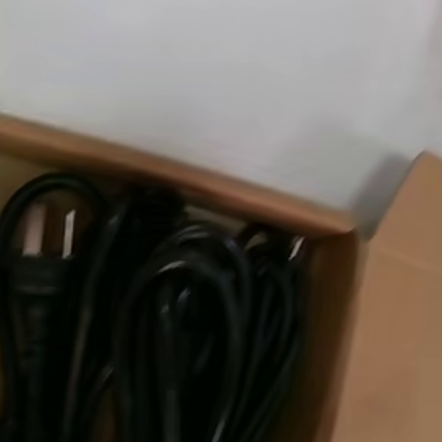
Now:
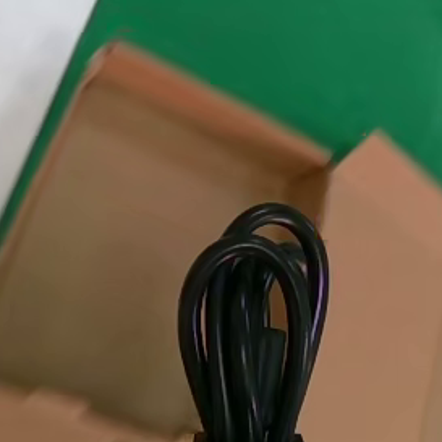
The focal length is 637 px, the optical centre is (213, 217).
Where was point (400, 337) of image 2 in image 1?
out of view
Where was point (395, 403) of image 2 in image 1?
out of view
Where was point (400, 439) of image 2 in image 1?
out of view
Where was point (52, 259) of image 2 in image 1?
out of view
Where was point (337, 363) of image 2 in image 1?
out of view
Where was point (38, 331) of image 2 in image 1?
out of view
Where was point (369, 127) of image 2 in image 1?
out of view
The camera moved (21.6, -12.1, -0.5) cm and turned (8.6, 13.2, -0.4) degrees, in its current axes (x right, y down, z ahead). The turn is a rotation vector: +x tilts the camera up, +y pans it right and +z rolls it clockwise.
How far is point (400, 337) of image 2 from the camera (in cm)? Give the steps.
In image 1: out of view, so can't triangulate
Depth by eye ≈ 50.3 cm
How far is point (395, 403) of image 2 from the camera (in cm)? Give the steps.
In image 1: out of view, so can't triangulate
Depth by eye ≈ 49.4 cm
